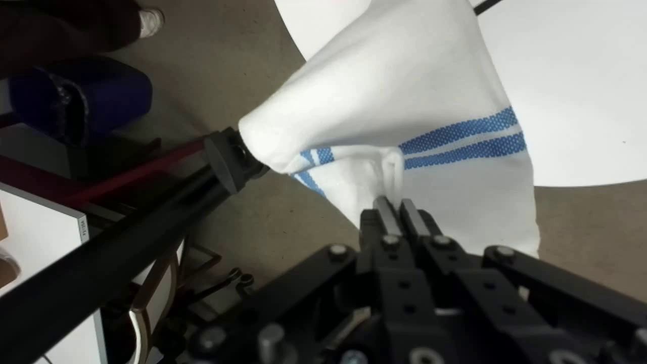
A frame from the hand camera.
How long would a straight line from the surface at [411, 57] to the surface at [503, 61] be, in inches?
About 18.0 inches, straight-line.
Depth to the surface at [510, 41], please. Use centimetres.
The camera is 54.5 centimetres from the surface at [510, 41].
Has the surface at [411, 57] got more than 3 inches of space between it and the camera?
yes
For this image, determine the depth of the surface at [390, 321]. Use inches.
I'd say 3.4 inches.
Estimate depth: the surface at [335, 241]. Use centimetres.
Estimated at 173.7 centimetres.
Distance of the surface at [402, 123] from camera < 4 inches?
no
